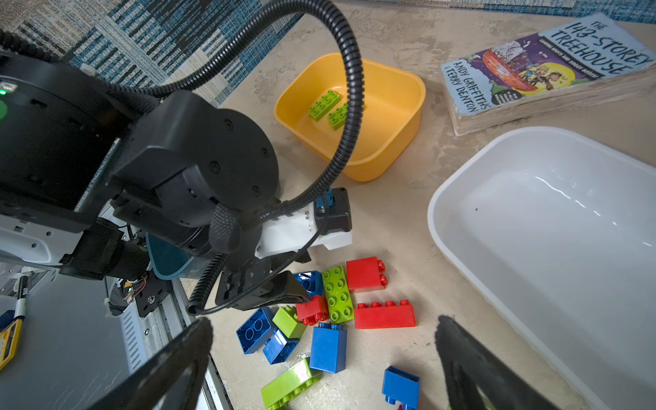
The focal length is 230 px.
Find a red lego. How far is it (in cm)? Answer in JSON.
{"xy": [379, 316], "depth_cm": 25.6}
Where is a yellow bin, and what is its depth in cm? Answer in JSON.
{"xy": [395, 90], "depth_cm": 37.4}
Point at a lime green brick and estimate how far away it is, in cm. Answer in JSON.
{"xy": [336, 286], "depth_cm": 30.4}
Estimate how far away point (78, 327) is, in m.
0.48
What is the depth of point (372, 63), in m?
0.38
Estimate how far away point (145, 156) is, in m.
0.12
